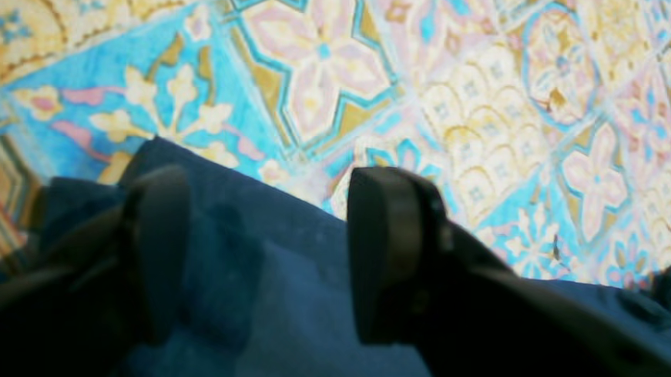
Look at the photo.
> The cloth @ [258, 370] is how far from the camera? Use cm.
15.8 cm
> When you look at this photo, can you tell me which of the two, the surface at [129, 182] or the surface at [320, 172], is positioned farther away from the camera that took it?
the surface at [320, 172]
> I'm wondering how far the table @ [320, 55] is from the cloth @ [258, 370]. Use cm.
14.9 cm
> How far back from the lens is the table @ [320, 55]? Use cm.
21.2 cm
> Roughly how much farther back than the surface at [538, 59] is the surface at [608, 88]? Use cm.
4.7 cm
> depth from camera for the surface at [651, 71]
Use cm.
39.6 cm
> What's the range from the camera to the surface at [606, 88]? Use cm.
35.5 cm
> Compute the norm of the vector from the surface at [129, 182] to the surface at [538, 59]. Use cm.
27.8 cm
